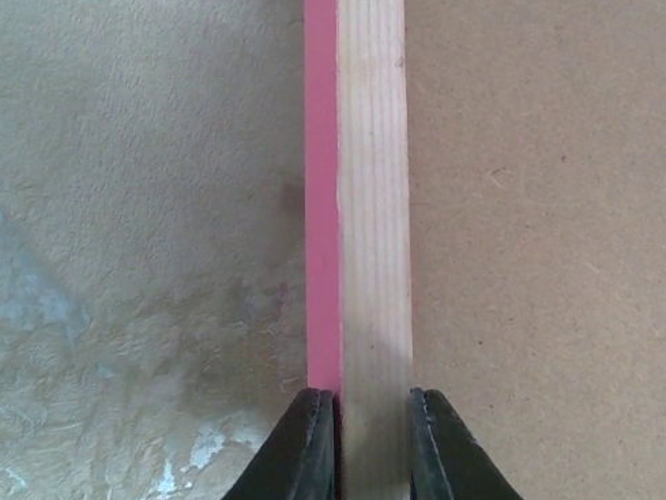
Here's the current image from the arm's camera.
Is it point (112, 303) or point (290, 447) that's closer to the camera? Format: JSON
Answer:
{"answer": "point (290, 447)"}
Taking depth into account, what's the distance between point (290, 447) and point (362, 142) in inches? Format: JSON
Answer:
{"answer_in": 1.8}
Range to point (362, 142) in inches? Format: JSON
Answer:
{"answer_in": 3.3}
